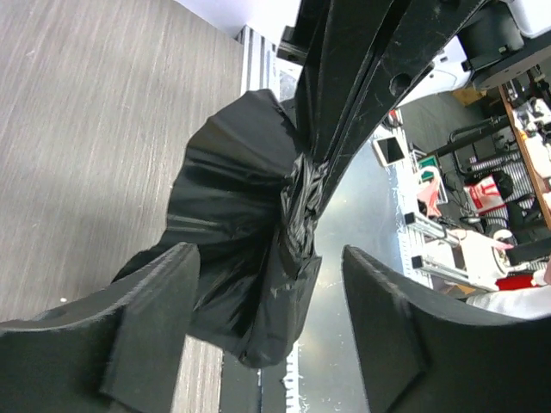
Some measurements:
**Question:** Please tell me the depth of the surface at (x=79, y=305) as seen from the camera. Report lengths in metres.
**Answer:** 0.080 metres

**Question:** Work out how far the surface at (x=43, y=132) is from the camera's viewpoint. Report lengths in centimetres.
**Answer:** 37.4 centimetres

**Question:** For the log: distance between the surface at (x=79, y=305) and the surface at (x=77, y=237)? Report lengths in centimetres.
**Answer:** 32.9 centimetres

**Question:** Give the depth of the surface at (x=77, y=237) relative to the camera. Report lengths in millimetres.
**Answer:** 362 millimetres

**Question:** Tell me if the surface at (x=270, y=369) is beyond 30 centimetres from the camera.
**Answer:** Yes

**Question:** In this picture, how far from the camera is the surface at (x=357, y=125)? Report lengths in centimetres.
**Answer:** 15.3 centimetres

